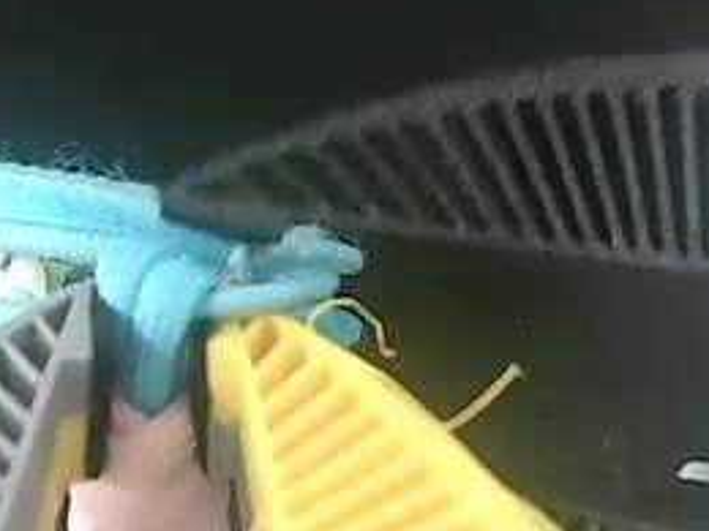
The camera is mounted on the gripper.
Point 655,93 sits 14.4 centimeters from the camera.
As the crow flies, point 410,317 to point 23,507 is 27.6 centimeters.
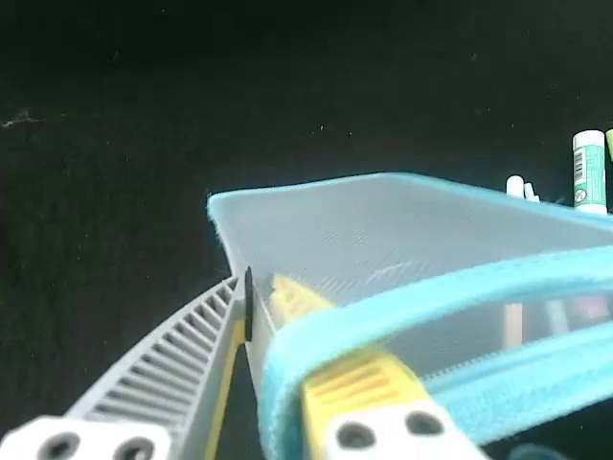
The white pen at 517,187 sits 33.3 centimeters from the camera.
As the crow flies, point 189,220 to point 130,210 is 4.3 centimeters.
